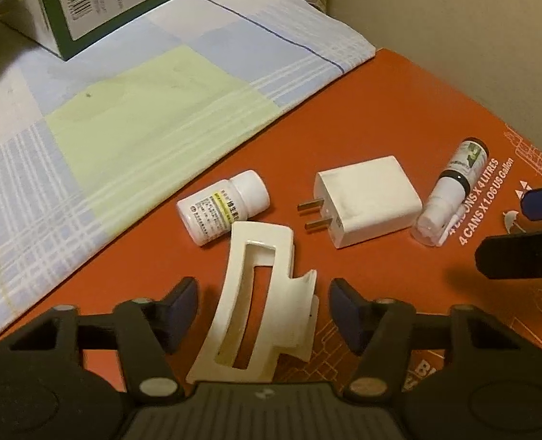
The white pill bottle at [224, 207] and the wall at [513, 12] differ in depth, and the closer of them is the white pill bottle.
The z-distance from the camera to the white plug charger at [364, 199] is 201 mm.
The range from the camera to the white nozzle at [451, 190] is 213 mm.
